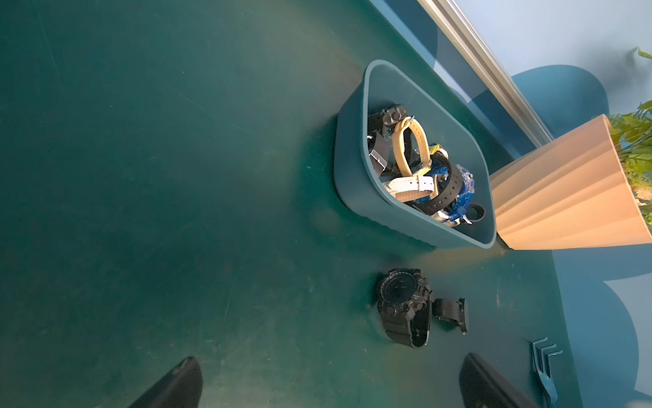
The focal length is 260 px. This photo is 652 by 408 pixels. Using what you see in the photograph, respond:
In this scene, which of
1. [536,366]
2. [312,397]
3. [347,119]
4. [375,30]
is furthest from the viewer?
[536,366]

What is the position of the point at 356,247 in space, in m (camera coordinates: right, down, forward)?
(0.032, 0.044, 0.272)

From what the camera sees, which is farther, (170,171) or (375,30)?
(375,30)

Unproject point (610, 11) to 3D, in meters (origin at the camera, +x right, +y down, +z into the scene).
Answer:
(0.438, -0.278, 0.387)

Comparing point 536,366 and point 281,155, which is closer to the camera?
point 281,155

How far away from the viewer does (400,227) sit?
292 millimetres

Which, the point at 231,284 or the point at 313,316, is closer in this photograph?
the point at 231,284

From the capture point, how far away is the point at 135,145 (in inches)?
7.17

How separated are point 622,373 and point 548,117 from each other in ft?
1.683

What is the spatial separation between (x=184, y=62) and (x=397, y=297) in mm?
269

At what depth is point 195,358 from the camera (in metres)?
0.172

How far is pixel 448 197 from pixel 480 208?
0.094 meters

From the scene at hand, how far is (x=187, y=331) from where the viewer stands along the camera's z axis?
0.173 metres

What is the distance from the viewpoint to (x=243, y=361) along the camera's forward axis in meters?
0.187

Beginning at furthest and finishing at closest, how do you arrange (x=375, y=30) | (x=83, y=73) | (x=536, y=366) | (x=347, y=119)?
(x=536, y=366), (x=375, y=30), (x=347, y=119), (x=83, y=73)

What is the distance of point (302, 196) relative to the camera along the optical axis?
24.9 cm

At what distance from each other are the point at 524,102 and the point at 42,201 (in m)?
0.663

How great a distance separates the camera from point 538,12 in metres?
0.404

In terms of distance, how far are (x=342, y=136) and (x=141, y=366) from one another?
234 mm

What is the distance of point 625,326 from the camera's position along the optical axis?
0.528m

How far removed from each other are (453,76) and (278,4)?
0.359m

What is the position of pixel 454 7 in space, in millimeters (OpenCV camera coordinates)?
(191, -274, 380)

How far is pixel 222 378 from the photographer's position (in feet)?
0.582
